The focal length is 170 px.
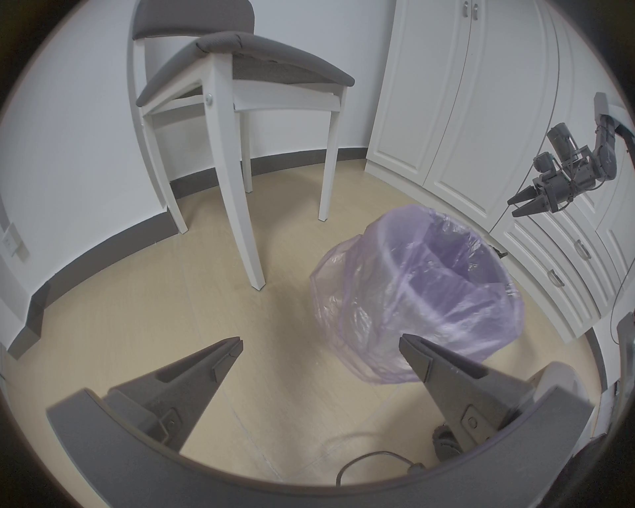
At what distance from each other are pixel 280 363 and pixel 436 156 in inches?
38.46

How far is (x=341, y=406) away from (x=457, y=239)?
361mm

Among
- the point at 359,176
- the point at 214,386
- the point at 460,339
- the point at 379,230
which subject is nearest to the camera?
the point at 214,386

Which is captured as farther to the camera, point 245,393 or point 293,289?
point 293,289

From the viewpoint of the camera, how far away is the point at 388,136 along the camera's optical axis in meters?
0.767

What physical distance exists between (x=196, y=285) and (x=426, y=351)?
0.470m

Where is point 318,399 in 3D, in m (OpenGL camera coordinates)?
(0.004, -0.258, -0.249)

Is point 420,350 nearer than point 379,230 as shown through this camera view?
Yes

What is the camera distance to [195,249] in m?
0.452

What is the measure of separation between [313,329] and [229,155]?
33.6 centimetres

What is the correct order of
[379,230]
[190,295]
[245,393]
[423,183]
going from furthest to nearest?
[423,183] > [190,295] > [245,393] > [379,230]

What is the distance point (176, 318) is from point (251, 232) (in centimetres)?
28.0

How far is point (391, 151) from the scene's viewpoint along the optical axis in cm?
80.2

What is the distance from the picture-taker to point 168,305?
0.325 metres

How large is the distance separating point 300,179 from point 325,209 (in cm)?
36.2

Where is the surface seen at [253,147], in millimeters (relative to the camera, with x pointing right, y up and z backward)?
(-305, 526, -722)

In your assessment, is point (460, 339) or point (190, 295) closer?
point (460, 339)

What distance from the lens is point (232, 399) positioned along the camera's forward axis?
229mm

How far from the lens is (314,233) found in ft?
1.797

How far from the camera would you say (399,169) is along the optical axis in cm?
81.2

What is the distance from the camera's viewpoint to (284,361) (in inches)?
11.47

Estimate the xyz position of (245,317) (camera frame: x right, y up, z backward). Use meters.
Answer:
(-0.152, -0.134, -0.340)

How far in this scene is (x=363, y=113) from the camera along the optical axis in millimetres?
924
